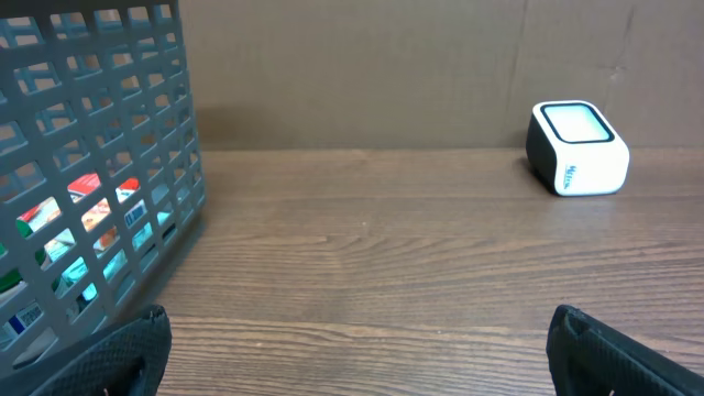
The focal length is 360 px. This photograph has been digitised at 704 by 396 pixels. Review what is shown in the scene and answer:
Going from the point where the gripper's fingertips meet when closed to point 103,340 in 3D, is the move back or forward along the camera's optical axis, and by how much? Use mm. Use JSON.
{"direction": "back", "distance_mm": 23}

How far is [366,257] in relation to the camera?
14.82 inches

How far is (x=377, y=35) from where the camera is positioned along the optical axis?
1.776ft

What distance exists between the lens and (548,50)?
521mm

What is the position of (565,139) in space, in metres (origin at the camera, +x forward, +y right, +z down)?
(0.445, 0.267, -0.075)

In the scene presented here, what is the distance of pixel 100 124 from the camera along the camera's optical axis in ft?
0.818

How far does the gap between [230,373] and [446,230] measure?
0.858 feet

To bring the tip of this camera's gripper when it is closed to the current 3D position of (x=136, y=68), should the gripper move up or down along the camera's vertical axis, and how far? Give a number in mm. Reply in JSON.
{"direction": "up", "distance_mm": 137}

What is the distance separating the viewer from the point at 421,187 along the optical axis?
497 millimetres

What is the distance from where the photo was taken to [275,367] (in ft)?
0.891

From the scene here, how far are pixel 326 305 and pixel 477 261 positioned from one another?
0.159m

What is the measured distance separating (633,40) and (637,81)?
64 mm

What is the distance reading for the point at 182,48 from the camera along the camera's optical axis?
1.118ft

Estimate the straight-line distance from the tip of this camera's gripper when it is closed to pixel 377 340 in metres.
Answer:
0.210

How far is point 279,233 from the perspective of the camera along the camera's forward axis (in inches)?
16.63

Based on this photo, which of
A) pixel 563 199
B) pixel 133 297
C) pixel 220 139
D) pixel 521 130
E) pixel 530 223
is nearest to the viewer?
pixel 133 297

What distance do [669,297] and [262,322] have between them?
0.354m

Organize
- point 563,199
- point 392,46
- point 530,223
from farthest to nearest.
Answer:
point 392,46 > point 563,199 > point 530,223

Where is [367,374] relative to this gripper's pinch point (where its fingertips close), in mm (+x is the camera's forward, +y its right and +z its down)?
(167, 12, 95)

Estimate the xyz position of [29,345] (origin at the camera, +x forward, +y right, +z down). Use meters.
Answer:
(0.211, -0.193, 0.088)

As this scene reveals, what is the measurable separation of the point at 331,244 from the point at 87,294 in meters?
0.221

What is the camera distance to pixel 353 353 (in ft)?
0.913

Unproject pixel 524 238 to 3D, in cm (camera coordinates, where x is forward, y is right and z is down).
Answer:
(38.8, 18.7, 4.2)

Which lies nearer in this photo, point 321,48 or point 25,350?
point 25,350

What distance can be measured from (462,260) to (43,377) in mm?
347

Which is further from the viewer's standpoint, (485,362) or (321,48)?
(321,48)

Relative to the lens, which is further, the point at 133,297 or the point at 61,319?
the point at 133,297
